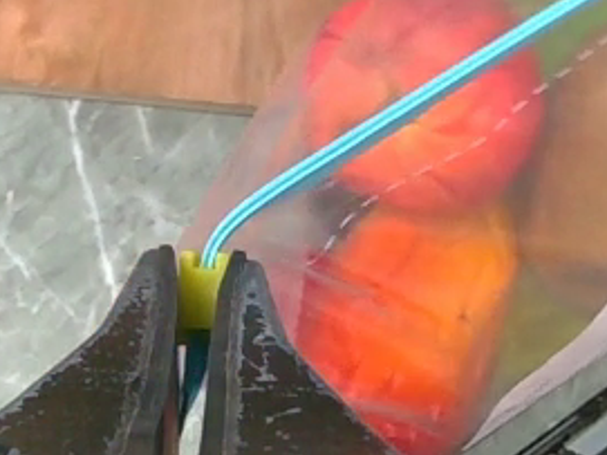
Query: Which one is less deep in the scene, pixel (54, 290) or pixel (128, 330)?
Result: Should be pixel (128, 330).
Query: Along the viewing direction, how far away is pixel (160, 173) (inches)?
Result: Somewhere near 16.0 inches.
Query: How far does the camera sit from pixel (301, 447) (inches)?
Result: Approximately 3.1 inches.
